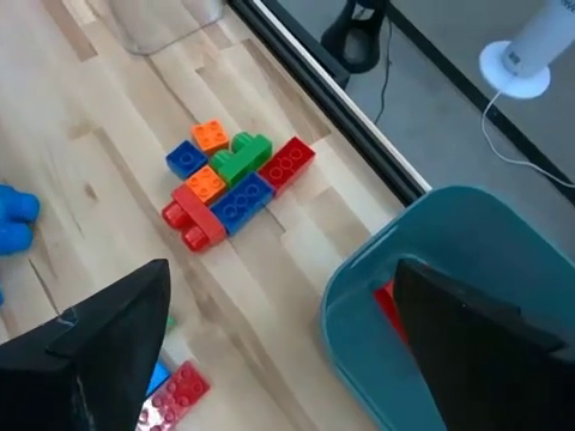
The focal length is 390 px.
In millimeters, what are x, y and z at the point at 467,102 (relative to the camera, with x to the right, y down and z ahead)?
(718, -454, 1615)

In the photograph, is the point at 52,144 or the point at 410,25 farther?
the point at 410,25

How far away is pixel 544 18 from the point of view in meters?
1.47

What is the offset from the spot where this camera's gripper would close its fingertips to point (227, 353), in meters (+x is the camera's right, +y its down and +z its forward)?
(-0.058, 0.112, 0.253)

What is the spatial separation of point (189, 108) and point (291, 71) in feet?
0.45

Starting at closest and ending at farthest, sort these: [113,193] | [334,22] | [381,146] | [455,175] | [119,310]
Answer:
[119,310]
[113,193]
[381,146]
[455,175]
[334,22]

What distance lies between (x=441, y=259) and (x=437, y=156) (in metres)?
1.21

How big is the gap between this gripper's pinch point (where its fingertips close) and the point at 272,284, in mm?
288

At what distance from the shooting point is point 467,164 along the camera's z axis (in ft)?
4.95

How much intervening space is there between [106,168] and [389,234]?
301mm

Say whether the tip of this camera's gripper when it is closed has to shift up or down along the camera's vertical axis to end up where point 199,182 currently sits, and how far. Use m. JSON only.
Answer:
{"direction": "up", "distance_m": 0.052}

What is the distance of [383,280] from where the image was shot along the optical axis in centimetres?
40.5

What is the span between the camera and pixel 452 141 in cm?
153.7

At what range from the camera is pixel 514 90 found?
164.3 cm

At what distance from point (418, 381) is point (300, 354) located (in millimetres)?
113

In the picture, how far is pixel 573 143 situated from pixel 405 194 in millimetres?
1558

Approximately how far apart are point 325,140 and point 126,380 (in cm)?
41.3

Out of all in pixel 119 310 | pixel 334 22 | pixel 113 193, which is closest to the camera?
pixel 119 310

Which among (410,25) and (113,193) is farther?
(410,25)

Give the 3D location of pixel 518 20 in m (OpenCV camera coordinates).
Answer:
(1.033, -0.876, 1.821)

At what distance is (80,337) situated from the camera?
0.199 feet

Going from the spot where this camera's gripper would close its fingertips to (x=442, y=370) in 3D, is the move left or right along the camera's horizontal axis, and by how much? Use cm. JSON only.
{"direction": "right", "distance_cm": 3.3}

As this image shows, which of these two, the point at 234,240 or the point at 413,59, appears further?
the point at 413,59

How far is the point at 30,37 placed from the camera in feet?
1.50

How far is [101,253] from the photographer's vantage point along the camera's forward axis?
0.38 meters

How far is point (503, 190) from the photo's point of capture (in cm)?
148.8

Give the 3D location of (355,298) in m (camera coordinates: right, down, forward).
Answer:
(0.066, 0.083, 0.396)
